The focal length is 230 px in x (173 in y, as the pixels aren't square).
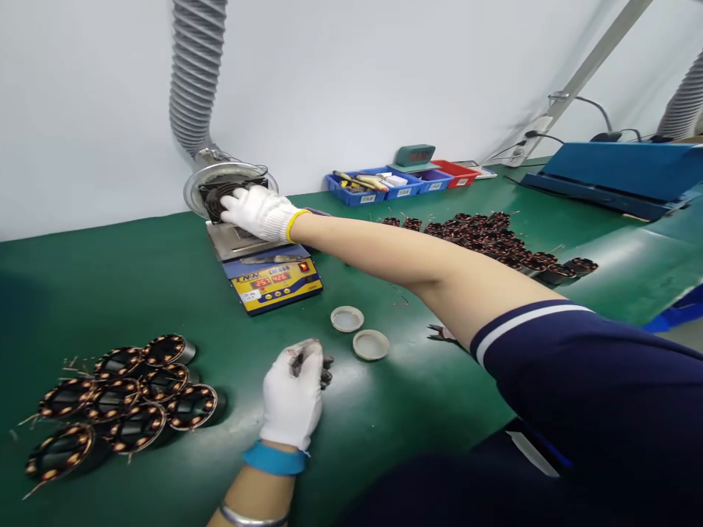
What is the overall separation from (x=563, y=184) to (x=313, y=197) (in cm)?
87.1

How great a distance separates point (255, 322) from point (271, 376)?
0.497ft

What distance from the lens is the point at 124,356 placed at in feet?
0.886

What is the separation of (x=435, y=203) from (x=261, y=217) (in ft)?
2.169

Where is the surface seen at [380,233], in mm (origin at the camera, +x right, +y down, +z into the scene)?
(26, -39, 227)

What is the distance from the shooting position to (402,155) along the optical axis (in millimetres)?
830

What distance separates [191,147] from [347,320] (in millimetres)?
571

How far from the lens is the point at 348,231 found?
0.241 metres

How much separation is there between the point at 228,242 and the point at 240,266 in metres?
0.070

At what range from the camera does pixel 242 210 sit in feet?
0.964

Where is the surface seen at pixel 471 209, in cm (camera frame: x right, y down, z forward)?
(38.9, -23.6, 80.6)

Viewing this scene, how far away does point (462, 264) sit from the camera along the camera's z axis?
7.72 inches

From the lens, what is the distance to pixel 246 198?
296 mm

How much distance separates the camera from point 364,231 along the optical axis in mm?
234

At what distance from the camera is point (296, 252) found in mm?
376

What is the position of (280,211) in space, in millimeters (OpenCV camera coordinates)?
(-94, -90, 288)

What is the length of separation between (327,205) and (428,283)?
0.580 m

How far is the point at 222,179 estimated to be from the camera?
37.8cm
